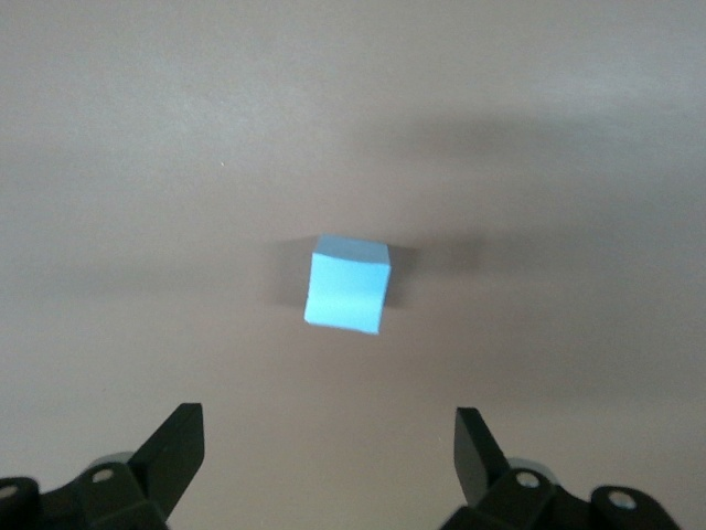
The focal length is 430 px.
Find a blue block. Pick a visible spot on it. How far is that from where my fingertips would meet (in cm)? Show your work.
Where the fingertips would meet: pixel (329, 431), depth: about 16.4 cm
Blue block: pixel (349, 278), depth: about 33.1 cm
Ahead = object depth - fingertip depth = 33.1 - 16.4 = 16.7 cm
Right of the fingertips: about 0.5 cm
Down from the fingertips: about -5.5 cm
Total distance = sqrt(ahead^2 + right^2 + down^2) = sqrt(16.7^2 + 0.5^2 + (-5.5)^2) = 17.6 cm
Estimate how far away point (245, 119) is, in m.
0.351
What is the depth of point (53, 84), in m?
0.345
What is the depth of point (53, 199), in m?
0.374
